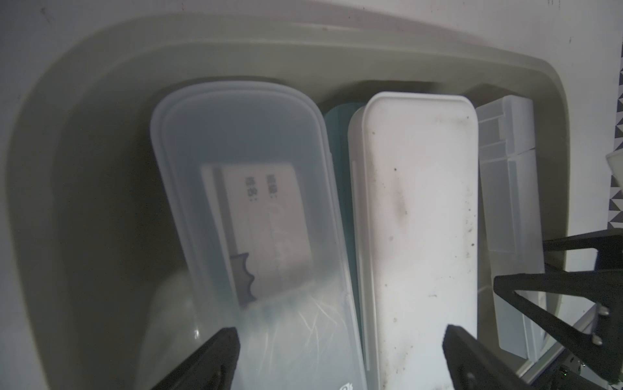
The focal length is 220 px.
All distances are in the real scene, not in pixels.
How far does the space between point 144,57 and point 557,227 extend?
1.105ft

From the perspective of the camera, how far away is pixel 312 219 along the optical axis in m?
0.119

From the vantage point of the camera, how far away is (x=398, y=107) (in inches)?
5.09

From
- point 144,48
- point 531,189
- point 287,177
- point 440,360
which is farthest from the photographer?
point 531,189

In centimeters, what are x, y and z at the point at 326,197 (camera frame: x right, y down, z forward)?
(0.4, -0.1, 12.2)

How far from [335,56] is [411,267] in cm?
12.5

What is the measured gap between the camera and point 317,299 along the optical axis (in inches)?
4.82

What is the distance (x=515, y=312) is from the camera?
210mm

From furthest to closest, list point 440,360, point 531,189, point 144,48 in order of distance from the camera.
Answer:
point 531,189 > point 440,360 > point 144,48

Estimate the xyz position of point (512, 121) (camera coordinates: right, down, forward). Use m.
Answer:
(0.165, -0.064, 0.187)

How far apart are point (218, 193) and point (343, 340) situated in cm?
10.8

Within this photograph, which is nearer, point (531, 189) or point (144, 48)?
point (144, 48)

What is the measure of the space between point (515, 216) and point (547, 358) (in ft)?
1.188

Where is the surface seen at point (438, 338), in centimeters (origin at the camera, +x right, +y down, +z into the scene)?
(8.6, 9.4, 15.8)

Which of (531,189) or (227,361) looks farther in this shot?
(531,189)

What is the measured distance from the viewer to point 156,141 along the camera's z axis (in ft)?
0.275

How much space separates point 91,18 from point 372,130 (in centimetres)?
15.3

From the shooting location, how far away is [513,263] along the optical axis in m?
0.209

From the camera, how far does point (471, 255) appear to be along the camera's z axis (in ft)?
0.536

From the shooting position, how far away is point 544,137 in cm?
20.5

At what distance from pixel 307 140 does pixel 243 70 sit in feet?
0.133

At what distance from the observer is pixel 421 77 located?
0.145 m

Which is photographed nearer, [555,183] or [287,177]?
[287,177]
